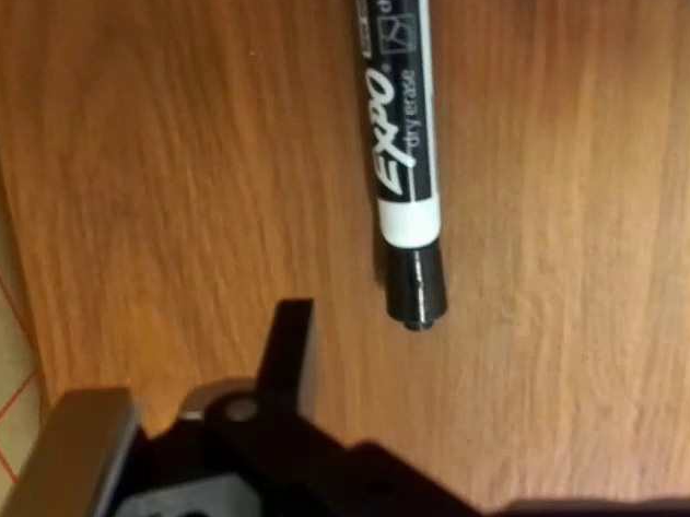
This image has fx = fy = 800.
[request] What's the extra depth of the spot at (478,472) beyond the marker at (398,100)?
(A) 7 centimeters (B) 4 centimeters (C) 12 centimeters (D) 3 centimeters
[reply] (A) 7 centimeters
[request] Along the viewing direction, how far away is the spot at (679,234)?
(A) 23 centimeters (B) 40 centimeters
[reply] (A) 23 centimeters
[request] Camera-to-spot at (255,218) range?
(A) 24 centimeters (B) 50 centimeters
[reply] (A) 24 centimeters
[request] How far is the spot at (373,319) away from the marker at (398,100)?
(A) 8 centimeters (B) 1 centimeter (C) 4 centimeters (D) 2 centimeters
[reply] (A) 8 centimeters
[request] Along the viewing direction, how far away is the spot at (371,291)?
(A) 24 centimeters (B) 4 centimeters (C) 8 centimeters (D) 14 centimeters
[reply] (A) 24 centimeters
[request] Would you say the spot at (373,319) sits under 10 centimeters away from the camera?
(A) Yes (B) No
[reply] (B) No
